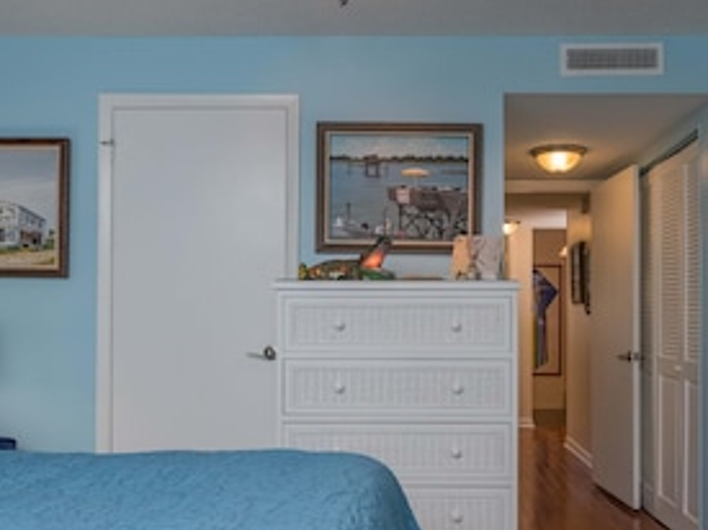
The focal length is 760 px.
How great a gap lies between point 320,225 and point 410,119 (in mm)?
626

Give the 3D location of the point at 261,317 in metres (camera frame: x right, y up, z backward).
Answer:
(-0.40, -0.25, -3.48)

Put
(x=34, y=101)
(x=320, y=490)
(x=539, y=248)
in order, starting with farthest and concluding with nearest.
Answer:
(x=539, y=248)
(x=34, y=101)
(x=320, y=490)

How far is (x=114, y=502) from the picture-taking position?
1547 millimetres

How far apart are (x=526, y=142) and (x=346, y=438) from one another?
7.05 ft

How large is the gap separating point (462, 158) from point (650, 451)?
2191mm

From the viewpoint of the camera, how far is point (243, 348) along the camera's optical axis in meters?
3.48

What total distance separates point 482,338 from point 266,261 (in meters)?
1.13

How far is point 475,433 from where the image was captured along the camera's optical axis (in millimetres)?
2808

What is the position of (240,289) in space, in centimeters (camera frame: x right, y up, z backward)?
(-49, -12, -351)

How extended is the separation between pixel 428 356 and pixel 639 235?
7.34 ft

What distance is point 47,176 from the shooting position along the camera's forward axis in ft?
12.0

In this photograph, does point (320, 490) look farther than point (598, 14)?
No

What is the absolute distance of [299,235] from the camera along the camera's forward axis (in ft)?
11.4

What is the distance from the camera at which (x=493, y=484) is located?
277 centimetres

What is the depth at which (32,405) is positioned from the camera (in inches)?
142

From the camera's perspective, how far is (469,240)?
10.2 feet

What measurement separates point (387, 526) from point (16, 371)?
2.63 metres

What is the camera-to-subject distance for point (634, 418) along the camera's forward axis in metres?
4.43

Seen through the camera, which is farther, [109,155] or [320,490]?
[109,155]

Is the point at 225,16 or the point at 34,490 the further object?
the point at 225,16

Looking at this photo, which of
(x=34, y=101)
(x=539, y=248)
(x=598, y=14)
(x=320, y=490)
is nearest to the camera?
(x=320, y=490)

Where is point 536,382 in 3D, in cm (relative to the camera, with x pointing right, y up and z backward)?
(224, -143, -889)
